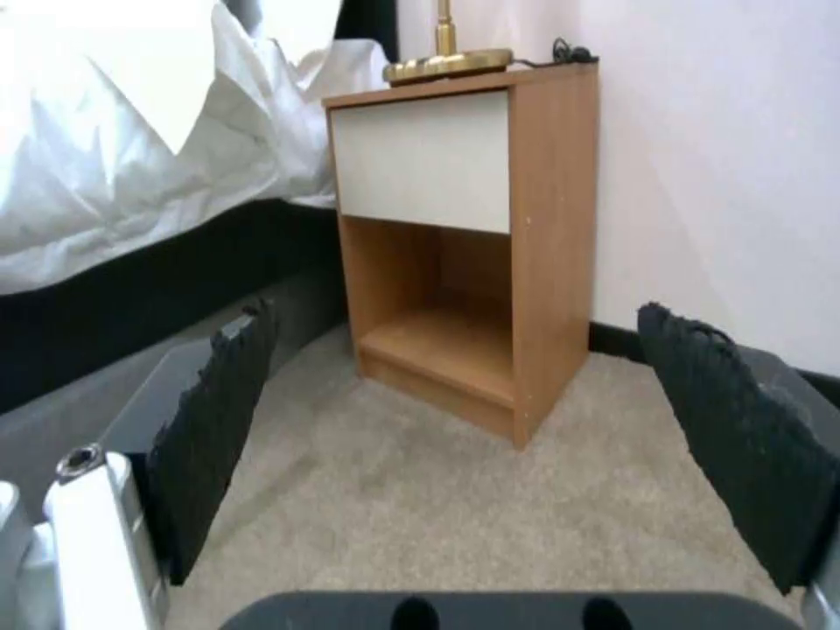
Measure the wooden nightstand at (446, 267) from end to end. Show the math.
Actual span: about 49.4 cm
Opposite edges: (346, 279), (592, 250)
Apparent span = sqrt((592 - 346)^2 + (279 - 250)^2) = 248 px
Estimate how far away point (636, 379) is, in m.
0.82
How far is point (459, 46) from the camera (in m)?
0.95
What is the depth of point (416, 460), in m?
0.71
